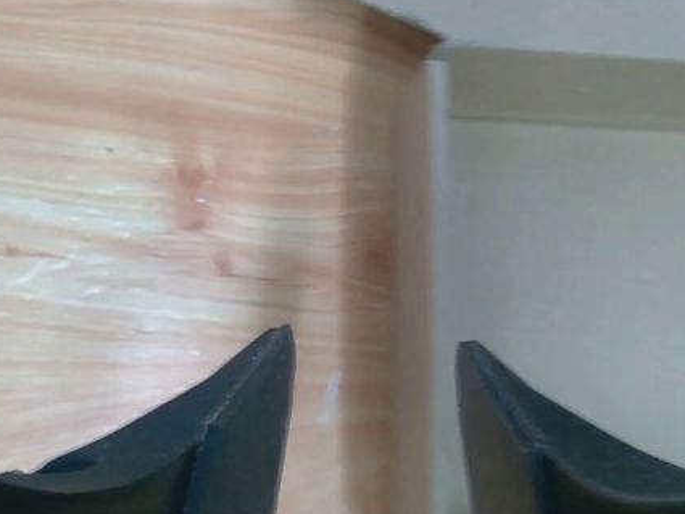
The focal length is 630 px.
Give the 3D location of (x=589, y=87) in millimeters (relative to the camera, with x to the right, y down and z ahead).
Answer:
(92, -63, 230)

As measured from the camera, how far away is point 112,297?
23.9 centimetres

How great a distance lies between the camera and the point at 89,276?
23.8cm

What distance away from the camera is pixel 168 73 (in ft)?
0.81

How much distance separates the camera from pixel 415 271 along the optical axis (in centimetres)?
22.3

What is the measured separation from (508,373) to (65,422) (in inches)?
7.21

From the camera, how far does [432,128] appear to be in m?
0.20

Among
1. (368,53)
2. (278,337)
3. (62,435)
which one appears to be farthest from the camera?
(368,53)

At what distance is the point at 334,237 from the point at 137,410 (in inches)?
3.91

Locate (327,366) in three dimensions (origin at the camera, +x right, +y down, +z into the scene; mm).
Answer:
(-6, 43, 249)

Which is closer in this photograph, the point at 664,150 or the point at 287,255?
the point at 287,255

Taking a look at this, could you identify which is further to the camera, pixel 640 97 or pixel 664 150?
pixel 664 150

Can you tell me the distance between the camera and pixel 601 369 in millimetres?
264

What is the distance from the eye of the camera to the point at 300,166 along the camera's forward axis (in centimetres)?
25.1

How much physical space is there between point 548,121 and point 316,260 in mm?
113

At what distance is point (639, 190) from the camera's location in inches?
10.62

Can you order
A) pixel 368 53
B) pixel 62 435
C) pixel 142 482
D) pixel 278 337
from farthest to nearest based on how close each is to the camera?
pixel 368 53, pixel 62 435, pixel 278 337, pixel 142 482

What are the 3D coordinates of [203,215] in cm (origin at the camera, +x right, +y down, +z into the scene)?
(-5.3, -1.6, 24.5)

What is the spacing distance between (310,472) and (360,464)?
0.02m

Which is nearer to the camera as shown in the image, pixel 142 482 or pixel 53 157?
pixel 142 482

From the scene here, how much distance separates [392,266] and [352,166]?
4.3 cm

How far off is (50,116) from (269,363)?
0.17m

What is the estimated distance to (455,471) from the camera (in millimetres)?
252
